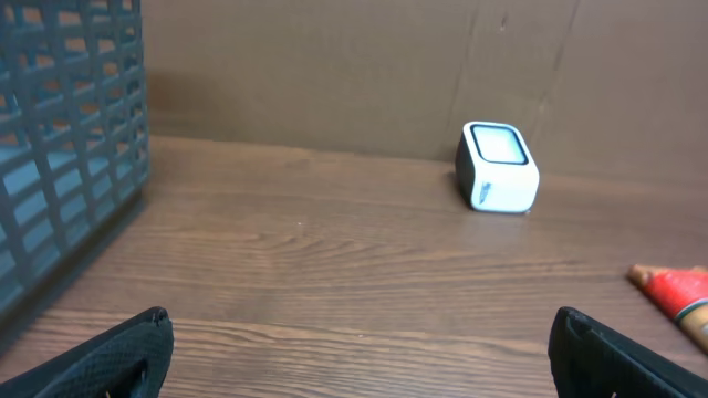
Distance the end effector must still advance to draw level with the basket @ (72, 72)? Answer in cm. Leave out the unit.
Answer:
19.8
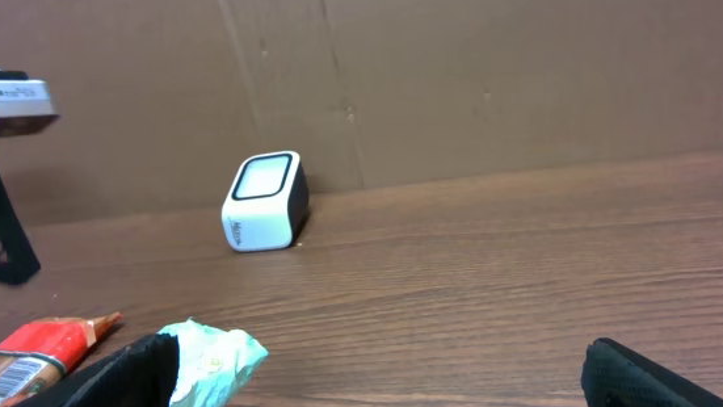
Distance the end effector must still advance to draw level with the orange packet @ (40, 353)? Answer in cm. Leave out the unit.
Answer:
21.6
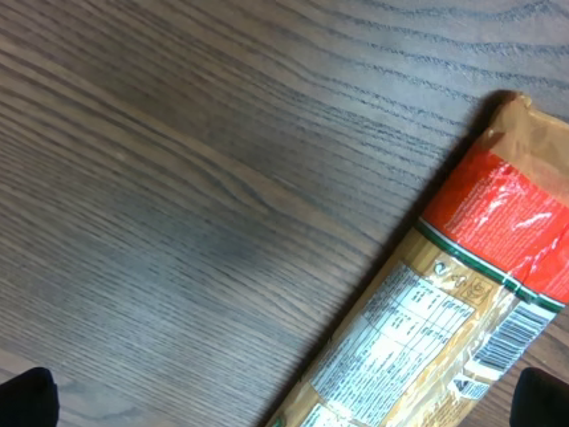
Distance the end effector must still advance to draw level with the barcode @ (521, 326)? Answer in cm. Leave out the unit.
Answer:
9.3
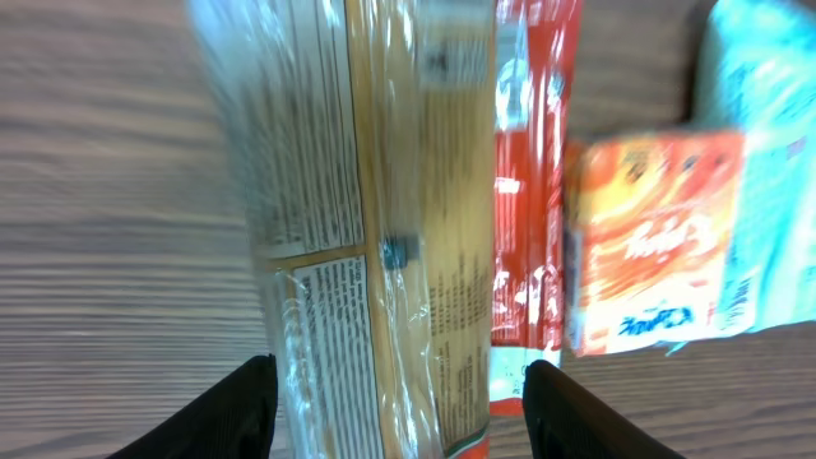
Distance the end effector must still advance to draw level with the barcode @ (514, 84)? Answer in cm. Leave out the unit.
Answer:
6.3
